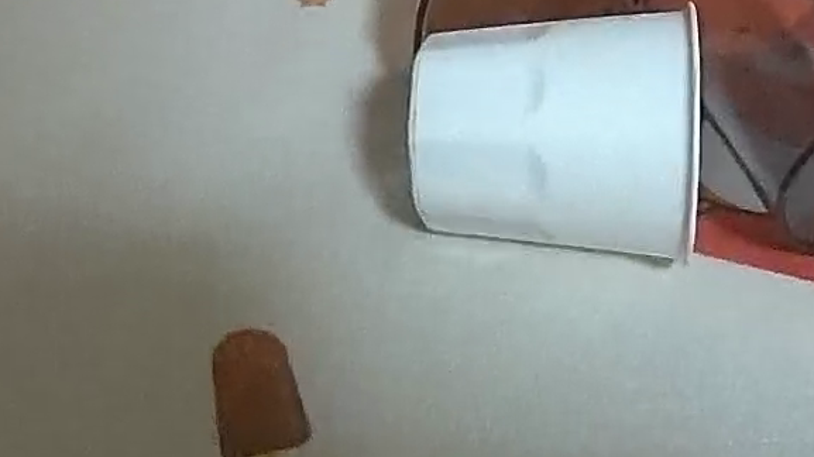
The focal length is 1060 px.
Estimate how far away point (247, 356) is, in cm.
24.3
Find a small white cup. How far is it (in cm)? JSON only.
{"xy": [559, 136], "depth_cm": 23.3}
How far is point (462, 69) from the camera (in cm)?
23.9
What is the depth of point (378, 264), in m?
0.264
